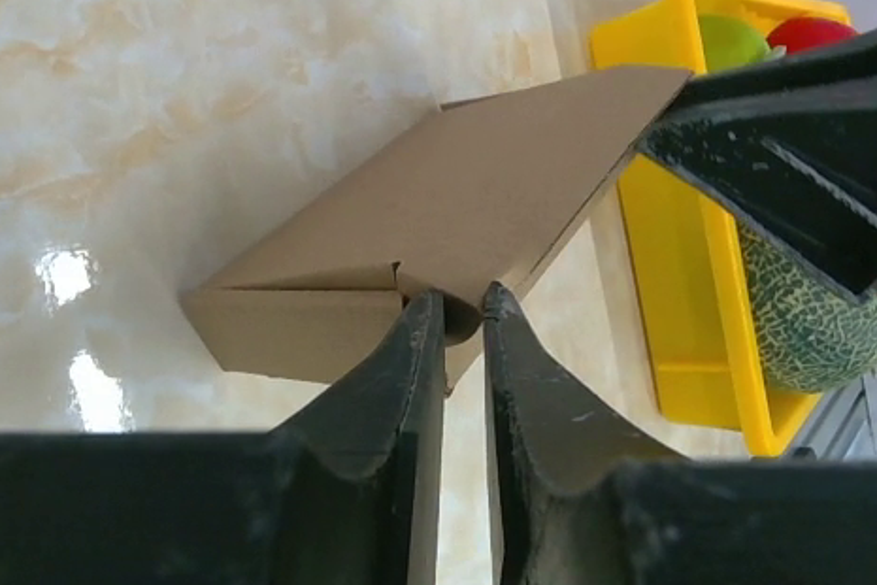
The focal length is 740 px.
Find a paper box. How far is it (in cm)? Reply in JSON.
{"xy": [474, 199], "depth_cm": 18.1}
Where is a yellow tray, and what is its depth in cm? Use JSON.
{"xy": [683, 242], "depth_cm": 38.6}
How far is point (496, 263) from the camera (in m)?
0.150
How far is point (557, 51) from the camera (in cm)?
37.1
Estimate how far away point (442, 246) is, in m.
0.161
